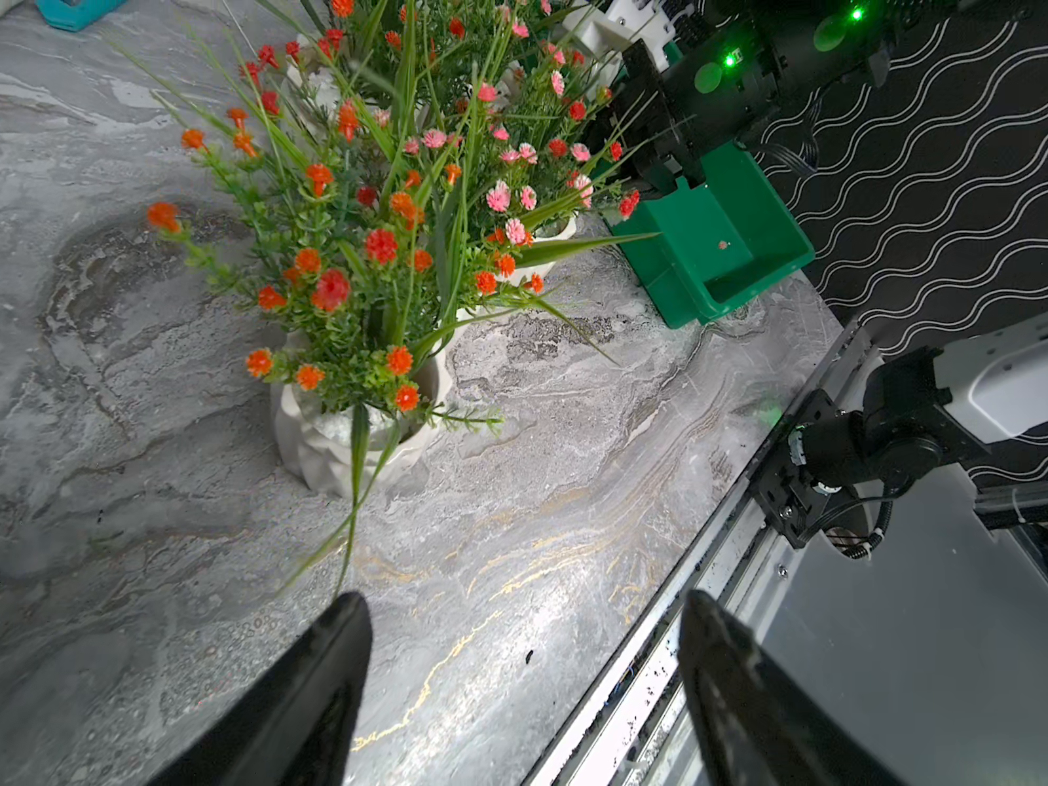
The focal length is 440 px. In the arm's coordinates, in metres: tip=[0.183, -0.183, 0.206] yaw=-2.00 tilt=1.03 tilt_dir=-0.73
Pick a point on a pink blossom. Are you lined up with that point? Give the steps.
Pink blossom: at (500, 194)
Going straight down, the gripper lands at: (378, 621)
Offset right in the picture ≈ 0.003 m
Offset up in the picture ≈ 0.155 m
Picture right, in the arm's axes = (cos(yaw), sin(yaw)) = (cos(-2.00), sin(-2.00)) = (-0.416, -0.909)
Picture up, in the arm's axes = (-sin(yaw), cos(yaw)) = (0.909, -0.416)
Move = offset right × picture right + offset up × picture up = 0.003 × (-0.416, -0.909) + 0.155 × (0.909, -0.416) = (0.140, -0.067) m
Goal = tip + move = (0.183, -0.183) + (0.140, -0.067) = (0.323, -0.250) m
Length of the move = √(0.140² + (-0.067)²) = 0.155 m
Lined up (within 0.02 m)? 0.155 ≥ 0.02, so no
